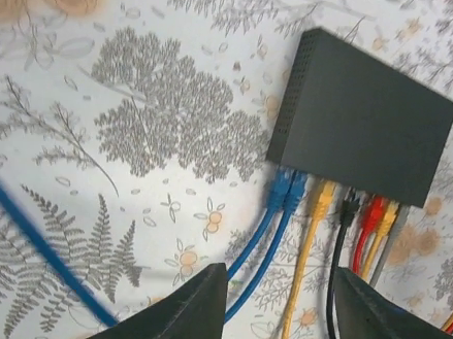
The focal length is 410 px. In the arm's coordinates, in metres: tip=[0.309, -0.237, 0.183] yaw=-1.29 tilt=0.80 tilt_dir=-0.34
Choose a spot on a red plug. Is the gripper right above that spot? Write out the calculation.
Red plug: pixel (375, 210)
Spot straight below the gripper: (163, 203)
Gap right in the picture ≈ 0.179 m
Gap up in the picture ≈ -0.021 m
Picture right, in the arm's axes = (cos(yaw), sin(yaw)) = (cos(-1.29), sin(-1.29)) = (0.277, -0.961)
Picture up, in the arm's axes = (-sin(yaw), cos(yaw)) = (0.961, 0.277)
Move = gap right * picture right + gap up * picture up = 0.179 * (0.277, -0.961) + (-0.021) * (0.961, 0.277) = (0.029, -0.178) m
New position = tip + move = (0.309, -0.237) + (0.029, -0.178) = (0.338, -0.415) m
Distance to move = sqrt(0.029^2 + (-0.178)^2) = 0.180 m
Lined up (within 0.02 m)? 0.180 >= 0.02, so no
